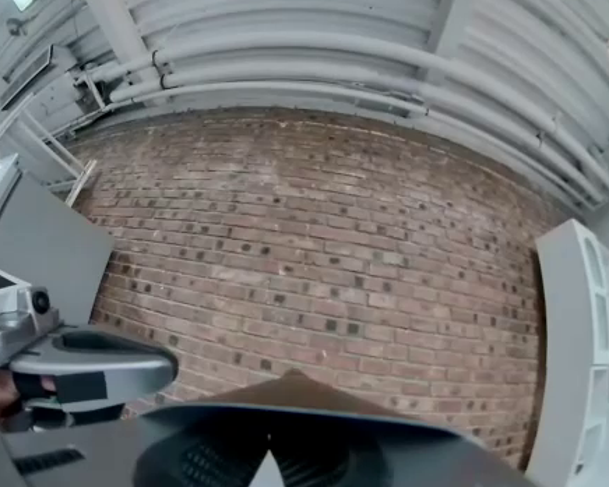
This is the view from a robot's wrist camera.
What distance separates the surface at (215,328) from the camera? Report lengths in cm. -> 66.4 centimeters
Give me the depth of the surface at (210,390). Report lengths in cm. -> 56.7 centimeters
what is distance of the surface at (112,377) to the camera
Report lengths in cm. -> 7.7 centimeters
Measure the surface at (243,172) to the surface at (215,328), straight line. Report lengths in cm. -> 71.9 centimeters
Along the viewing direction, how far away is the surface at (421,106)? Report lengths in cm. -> 110.2 centimeters
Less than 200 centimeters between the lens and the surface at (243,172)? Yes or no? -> yes
